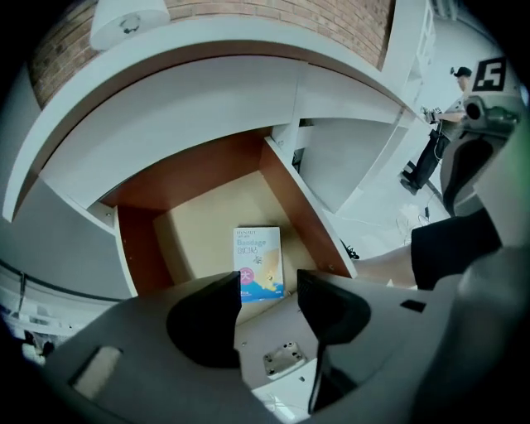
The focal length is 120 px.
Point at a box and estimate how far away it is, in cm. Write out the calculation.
Location: (257, 262)
Edge pixels: (233, 266), (281, 262)
Size in the image = sqrt((281 - 233)^2 + (266 - 262)^2) = 48 px
True size ≈ 8.7 cm
Depth = focal length * true size / size in the image = 120 * 8.7 / 48 = 21.8 cm
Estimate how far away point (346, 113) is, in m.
0.180
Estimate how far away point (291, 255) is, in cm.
24.4
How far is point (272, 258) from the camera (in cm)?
22.1
